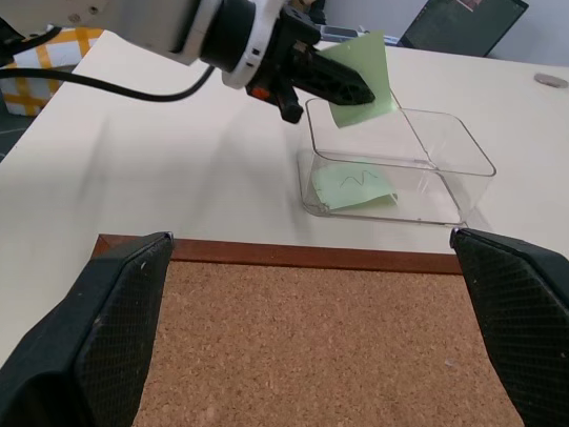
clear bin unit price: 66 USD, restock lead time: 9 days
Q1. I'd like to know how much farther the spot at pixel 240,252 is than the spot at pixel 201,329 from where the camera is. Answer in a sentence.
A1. Compared with the spot at pixel 201,329, the spot at pixel 240,252 is farther from the lens by 5.0cm.

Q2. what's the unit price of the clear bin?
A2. The clear bin costs 66 USD per unit.

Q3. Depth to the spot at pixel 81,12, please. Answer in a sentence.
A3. Measured from the camera, the spot at pixel 81,12 is 22.0cm away.

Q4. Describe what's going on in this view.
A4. A robot arm's gripper holds a pale green piece of paper over a clear plastic container on a white table. Another green paper with a squiggle on it lies in the container. A cork board with a wooden edge is in the foreground, between two dark gripper fingers.

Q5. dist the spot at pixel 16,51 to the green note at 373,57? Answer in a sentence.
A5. The 3D distance between the spot at pixel 16,51 and the green note at 373,57 comes to 23.1cm.

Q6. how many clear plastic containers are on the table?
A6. Just one

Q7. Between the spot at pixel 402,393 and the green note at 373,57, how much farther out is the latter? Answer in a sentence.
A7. The green note at 373,57 is farther from the camera than the spot at pixel 402,393 by 7.3cm.

